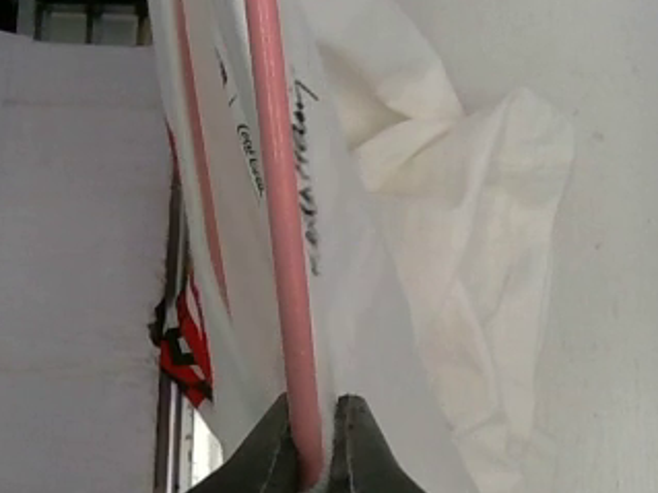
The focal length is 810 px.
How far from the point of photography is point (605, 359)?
0.44 m

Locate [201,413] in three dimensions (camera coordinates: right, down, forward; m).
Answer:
(-0.069, 0.091, 0.434)

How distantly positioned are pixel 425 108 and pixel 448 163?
3.6 centimetres

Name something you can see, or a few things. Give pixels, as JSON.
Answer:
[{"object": "hanger wire", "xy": [275, 122]}]

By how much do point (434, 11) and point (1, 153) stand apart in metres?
0.27

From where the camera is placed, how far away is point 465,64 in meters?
0.49

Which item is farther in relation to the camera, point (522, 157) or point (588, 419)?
point (522, 157)

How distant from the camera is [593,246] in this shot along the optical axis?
1.511 ft

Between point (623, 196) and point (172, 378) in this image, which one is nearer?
point (172, 378)

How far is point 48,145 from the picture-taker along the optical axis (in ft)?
1.55

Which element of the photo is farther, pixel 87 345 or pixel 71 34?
pixel 71 34

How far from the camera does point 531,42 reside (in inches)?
19.36

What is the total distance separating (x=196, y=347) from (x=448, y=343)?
13.6 cm

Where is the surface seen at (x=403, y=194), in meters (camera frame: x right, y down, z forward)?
(0.041, -0.028, 0.448)

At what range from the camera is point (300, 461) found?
0.11m

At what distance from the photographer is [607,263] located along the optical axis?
458 millimetres

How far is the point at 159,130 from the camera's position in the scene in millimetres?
474

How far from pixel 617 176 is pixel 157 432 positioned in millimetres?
299
